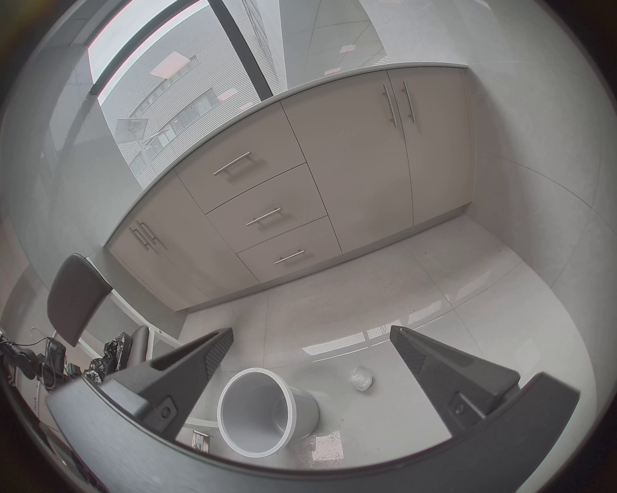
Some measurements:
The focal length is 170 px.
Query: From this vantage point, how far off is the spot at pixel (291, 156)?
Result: 51.4 cm.
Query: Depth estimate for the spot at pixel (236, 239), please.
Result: 68.5 cm.
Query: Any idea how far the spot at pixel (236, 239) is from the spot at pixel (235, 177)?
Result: 26.5 cm.
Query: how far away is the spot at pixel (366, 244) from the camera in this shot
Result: 76.3 cm.
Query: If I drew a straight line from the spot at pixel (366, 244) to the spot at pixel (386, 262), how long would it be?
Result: 14.5 cm.
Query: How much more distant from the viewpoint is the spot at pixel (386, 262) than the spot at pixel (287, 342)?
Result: 12.0 cm.
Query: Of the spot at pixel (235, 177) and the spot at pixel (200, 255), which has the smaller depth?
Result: The spot at pixel (235, 177).
